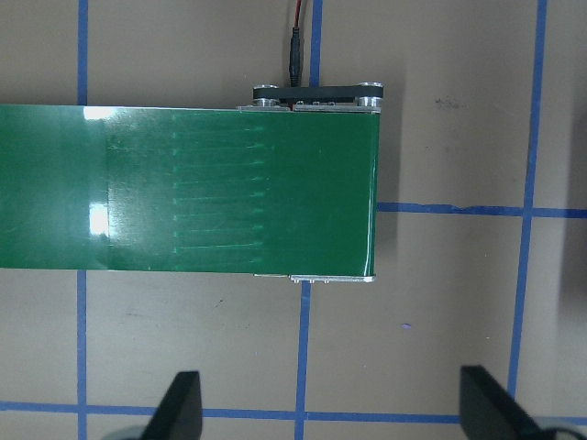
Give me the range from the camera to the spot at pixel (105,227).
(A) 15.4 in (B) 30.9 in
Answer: A
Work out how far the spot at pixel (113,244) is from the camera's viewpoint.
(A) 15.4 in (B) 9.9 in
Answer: A
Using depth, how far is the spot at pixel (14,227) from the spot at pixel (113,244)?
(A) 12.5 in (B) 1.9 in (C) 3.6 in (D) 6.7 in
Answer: C
